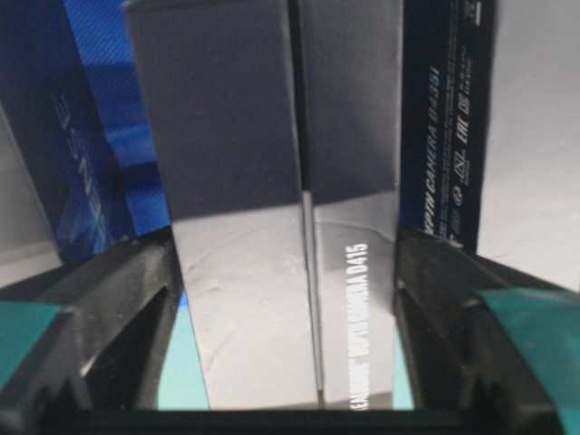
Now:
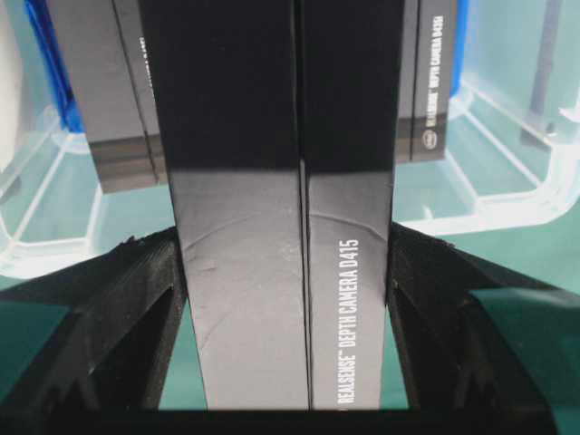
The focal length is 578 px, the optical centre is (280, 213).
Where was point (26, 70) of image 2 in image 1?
out of view
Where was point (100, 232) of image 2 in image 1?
out of view
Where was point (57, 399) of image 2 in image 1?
on the gripper
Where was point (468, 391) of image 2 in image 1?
on the gripper
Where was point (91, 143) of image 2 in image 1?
out of view
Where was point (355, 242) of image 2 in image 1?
moved
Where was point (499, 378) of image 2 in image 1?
on the gripper
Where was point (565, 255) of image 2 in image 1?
out of view
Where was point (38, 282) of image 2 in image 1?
on the gripper
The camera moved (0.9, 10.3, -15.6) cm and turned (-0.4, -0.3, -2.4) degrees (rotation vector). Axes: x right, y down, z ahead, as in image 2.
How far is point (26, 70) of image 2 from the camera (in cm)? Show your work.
Same point in image 1: out of view, so can't triangulate
Depth by eye: about 33.5 cm
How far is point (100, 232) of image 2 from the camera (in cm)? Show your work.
Same point in image 1: out of view, so can't triangulate
Depth by eye: about 31.1 cm
